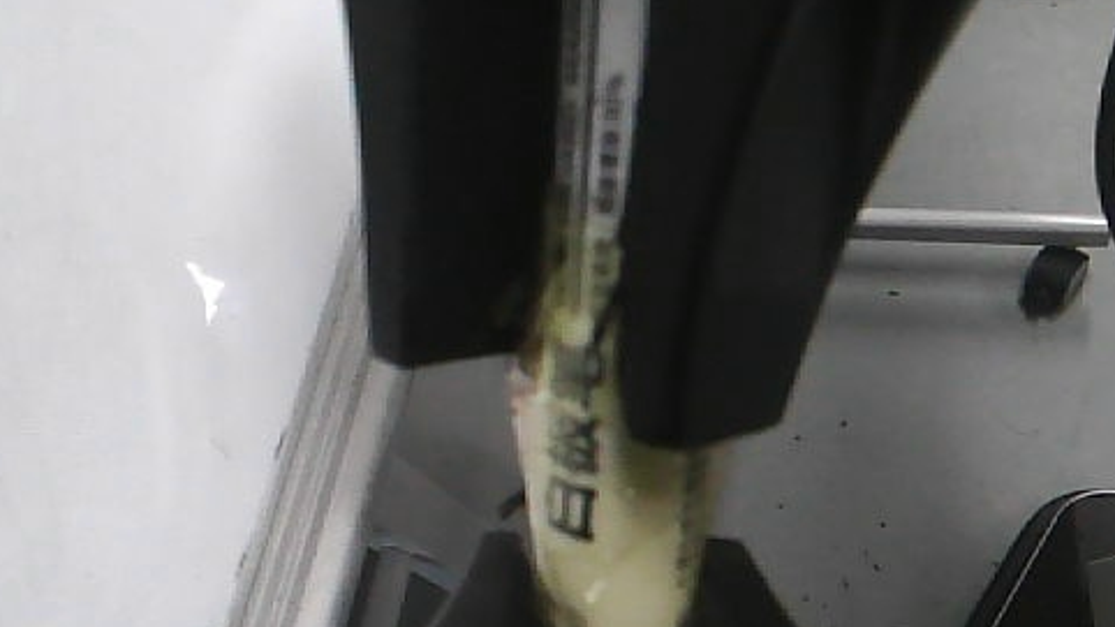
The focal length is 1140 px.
(1) What's the caster wheel's width?
Solution: 1.8 inches
(2) Which is further into the scene, the marker or the board?
Solution: the board
